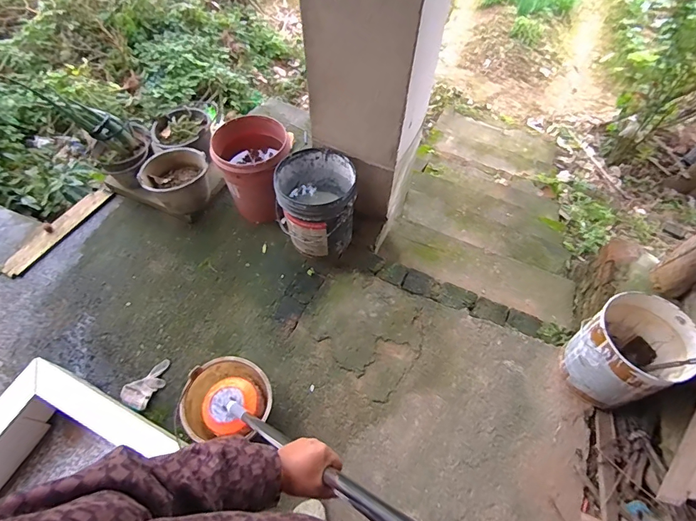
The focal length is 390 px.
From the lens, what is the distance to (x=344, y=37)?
46.72 inches

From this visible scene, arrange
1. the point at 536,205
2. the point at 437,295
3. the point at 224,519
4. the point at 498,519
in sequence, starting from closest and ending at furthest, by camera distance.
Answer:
the point at 224,519, the point at 498,519, the point at 437,295, the point at 536,205

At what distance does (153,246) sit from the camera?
1.766 metres

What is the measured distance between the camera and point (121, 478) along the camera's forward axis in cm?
35.4

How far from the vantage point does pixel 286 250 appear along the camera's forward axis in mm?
1733

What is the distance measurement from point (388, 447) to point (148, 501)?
1078 mm

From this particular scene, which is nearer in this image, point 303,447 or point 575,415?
point 303,447

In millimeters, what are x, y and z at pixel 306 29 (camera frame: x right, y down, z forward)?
(-128, -711, 1207)

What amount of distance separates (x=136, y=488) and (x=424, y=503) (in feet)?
3.663

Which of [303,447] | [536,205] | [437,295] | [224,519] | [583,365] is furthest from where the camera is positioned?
[536,205]

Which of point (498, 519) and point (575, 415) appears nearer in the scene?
point (498, 519)

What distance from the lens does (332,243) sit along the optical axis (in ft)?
5.309

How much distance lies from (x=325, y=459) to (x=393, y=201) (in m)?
1.379

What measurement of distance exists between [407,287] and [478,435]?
1.988 feet

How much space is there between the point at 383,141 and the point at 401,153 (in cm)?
13.0

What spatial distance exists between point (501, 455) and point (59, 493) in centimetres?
131.4

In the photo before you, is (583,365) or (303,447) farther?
(583,365)

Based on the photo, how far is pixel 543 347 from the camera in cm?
154.8

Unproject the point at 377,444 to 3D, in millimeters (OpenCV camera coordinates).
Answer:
(99, 614, 1312)

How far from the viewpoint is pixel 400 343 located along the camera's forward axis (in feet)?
4.990

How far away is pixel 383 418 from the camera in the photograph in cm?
136.1

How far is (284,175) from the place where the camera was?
1.583m

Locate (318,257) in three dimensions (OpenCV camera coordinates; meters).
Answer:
(-0.129, -0.015, 1.709)
